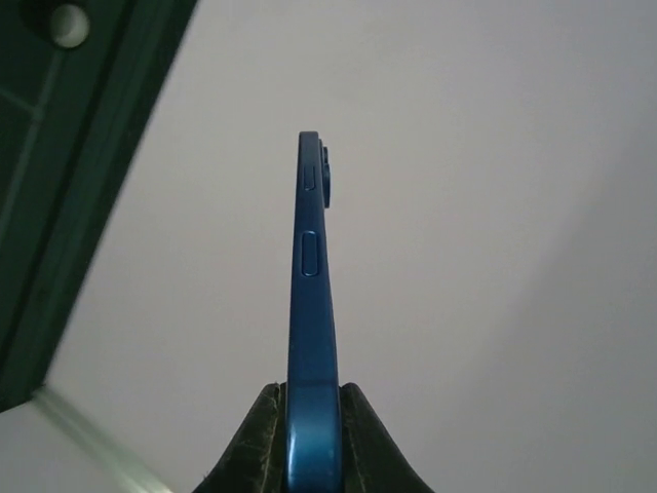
| camera-nearest of the point at (6,219) and the point at (316,438) | the point at (316,438) |
| the point at (542,211) depth from viewpoint | 47.1 cm |
| the point at (217,230) compared to the point at (475,423), nearer | the point at (475,423) |
| the point at (34,281) range from camera | 195.0 cm |
| point-to-point distance the point at (316,438)–the point at (245,308) | 53.2 cm |
| the point at (245,308) depth (from camera) | 58.5 cm |
